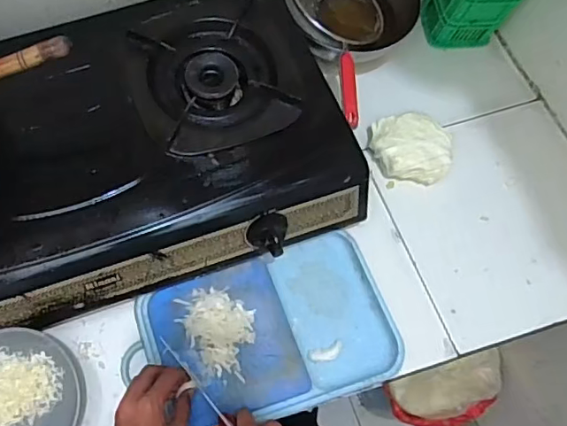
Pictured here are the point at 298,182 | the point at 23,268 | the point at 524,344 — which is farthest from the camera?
the point at 524,344

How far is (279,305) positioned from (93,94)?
0.371 meters

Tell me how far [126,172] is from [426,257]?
0.425 m

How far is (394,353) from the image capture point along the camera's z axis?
0.708m

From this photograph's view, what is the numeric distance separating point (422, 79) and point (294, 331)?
0.464 metres

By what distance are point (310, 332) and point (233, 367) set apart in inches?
4.41

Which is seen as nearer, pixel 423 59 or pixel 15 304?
pixel 15 304

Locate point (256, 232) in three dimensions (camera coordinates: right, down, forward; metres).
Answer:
(-0.036, 0.023, 0.663)

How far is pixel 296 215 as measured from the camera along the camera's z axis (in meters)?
0.689

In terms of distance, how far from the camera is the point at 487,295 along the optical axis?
30.73 inches

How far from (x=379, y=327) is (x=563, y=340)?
479 mm

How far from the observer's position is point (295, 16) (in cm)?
76.6

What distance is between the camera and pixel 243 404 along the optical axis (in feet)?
2.136

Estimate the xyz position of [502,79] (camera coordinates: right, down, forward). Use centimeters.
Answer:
(34.2, -21.8, 91.9)

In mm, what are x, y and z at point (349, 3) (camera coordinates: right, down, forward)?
(102, -335, 859)

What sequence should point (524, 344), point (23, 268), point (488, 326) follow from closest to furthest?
point (23, 268) < point (488, 326) < point (524, 344)

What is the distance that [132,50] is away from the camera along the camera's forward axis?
66.9 cm

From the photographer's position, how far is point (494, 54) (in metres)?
0.936

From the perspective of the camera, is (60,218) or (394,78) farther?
(394,78)

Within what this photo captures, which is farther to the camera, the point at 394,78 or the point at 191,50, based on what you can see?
the point at 394,78

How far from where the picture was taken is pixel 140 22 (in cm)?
67.9

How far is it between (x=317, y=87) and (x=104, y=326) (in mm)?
422

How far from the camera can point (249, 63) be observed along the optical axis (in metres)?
0.712
